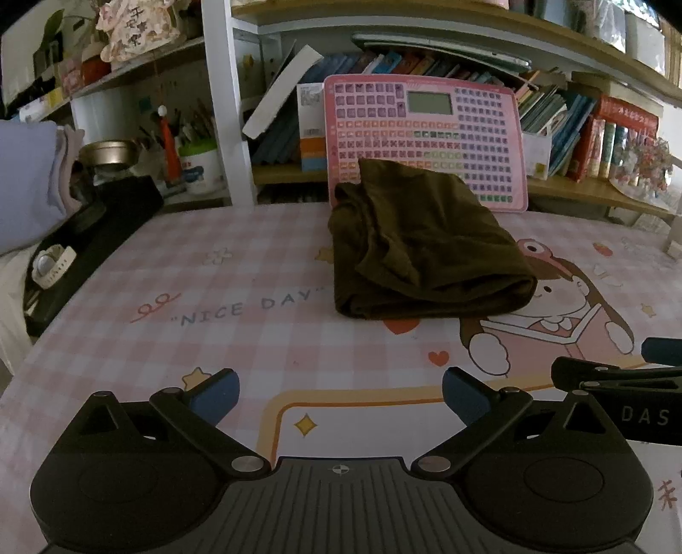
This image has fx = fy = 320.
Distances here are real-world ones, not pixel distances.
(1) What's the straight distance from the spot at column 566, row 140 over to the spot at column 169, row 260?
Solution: 707 mm
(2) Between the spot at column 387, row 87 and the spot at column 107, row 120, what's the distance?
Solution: 672 mm
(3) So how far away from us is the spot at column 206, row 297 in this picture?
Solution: 309 mm
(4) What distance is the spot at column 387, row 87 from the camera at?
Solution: 399 mm
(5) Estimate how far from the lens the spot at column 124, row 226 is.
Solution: 439 mm
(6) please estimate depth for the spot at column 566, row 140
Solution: 442 mm
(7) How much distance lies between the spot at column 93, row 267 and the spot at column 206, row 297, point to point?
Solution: 242 mm
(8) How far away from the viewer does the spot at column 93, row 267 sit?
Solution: 366 mm
